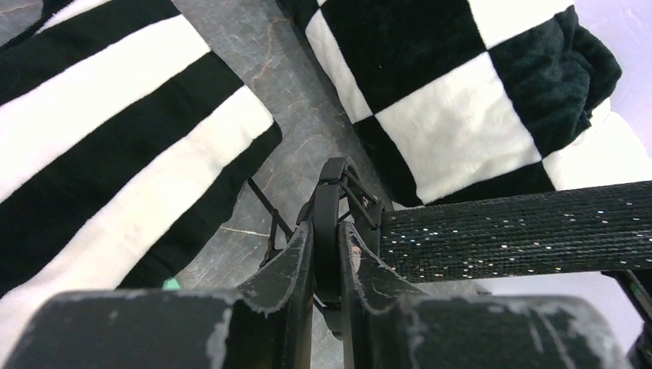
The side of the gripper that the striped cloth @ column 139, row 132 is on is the left.
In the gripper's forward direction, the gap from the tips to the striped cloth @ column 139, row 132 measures 16 cm.
